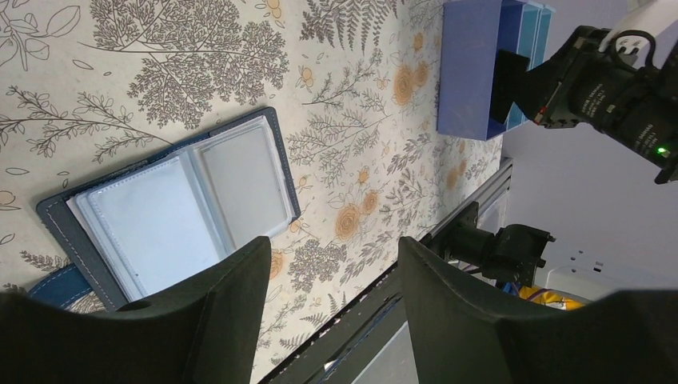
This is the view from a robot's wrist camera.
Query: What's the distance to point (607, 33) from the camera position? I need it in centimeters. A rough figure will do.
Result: I'd estimate 32 centimeters.
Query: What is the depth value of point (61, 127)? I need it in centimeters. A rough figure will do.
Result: Maybe 18 centimeters.
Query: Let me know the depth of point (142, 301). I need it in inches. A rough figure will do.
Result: About 3 inches from the camera.
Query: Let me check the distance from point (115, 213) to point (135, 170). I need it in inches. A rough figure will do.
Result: roughly 1 inch
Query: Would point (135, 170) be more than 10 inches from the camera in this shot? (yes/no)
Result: no
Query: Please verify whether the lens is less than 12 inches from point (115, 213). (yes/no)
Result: yes
